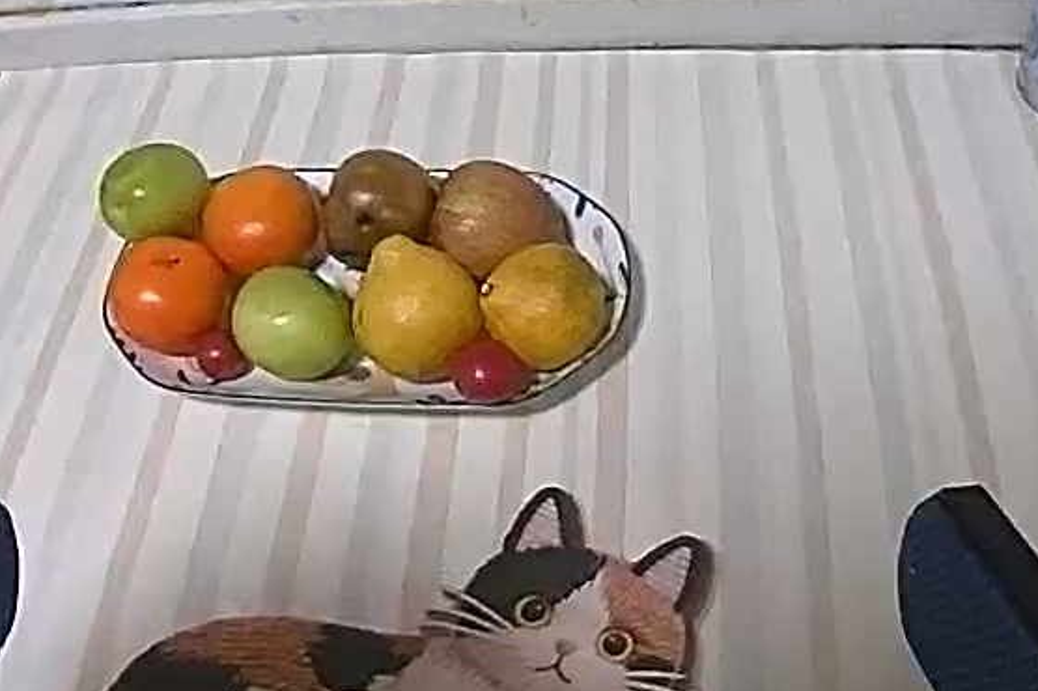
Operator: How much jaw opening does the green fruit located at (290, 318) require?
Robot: 5.7 cm
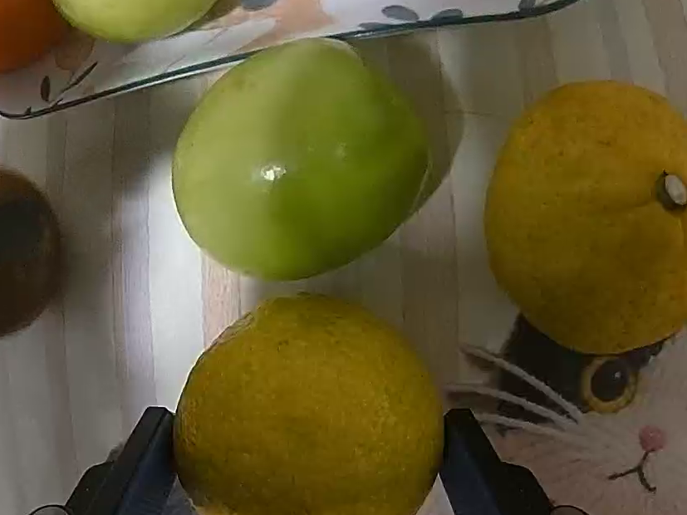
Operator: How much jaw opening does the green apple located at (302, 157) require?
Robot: 5.5 cm
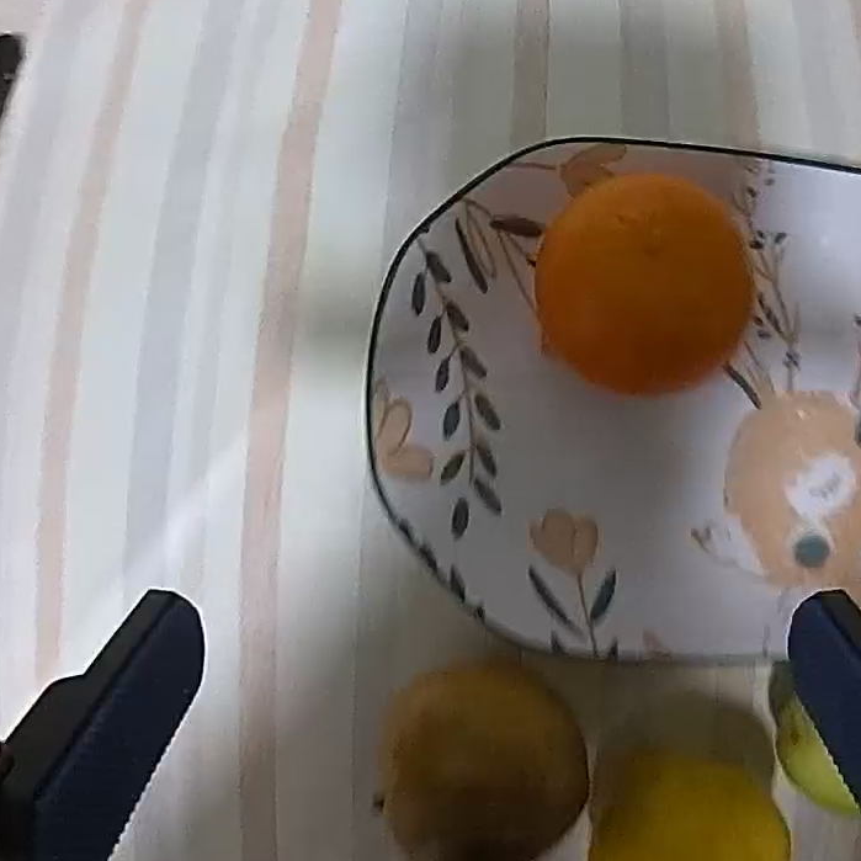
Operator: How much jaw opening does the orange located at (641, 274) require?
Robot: 6.0 cm
